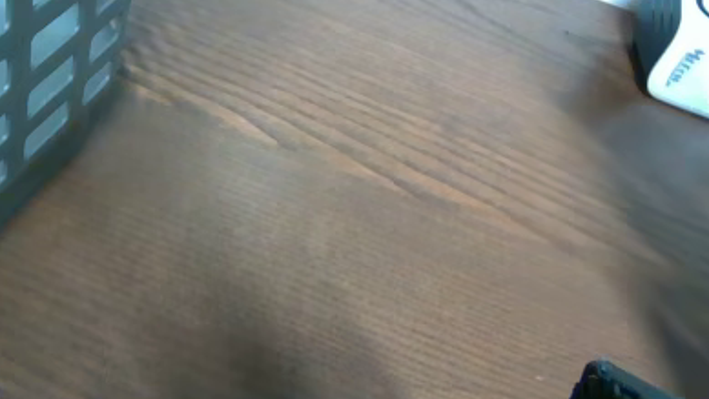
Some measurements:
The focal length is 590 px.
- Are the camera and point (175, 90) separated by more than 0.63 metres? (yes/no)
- No.
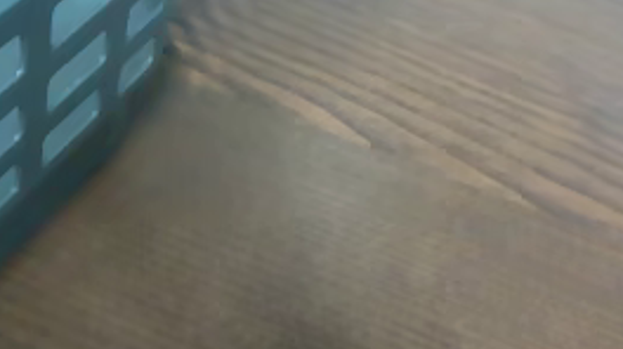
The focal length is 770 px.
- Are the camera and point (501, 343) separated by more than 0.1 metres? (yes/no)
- Yes.
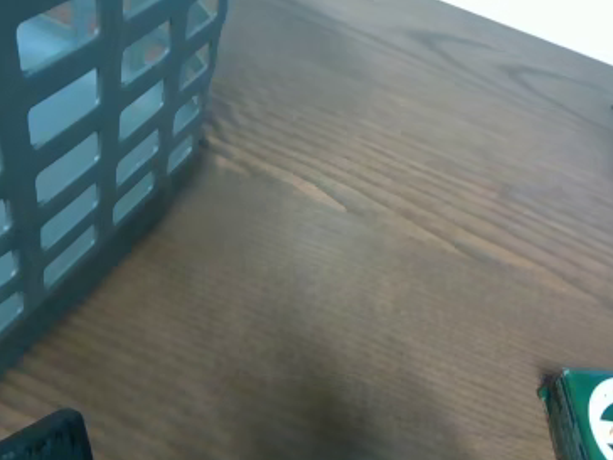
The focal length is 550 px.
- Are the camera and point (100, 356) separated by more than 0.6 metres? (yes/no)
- No.
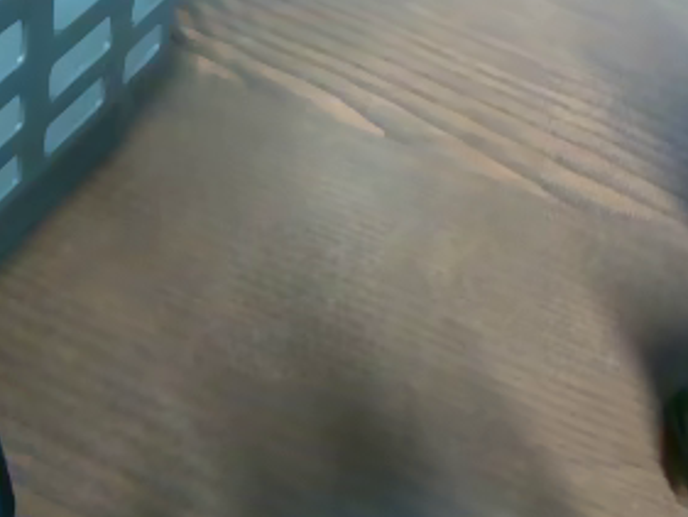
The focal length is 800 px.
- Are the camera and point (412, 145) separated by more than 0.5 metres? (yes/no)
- No.
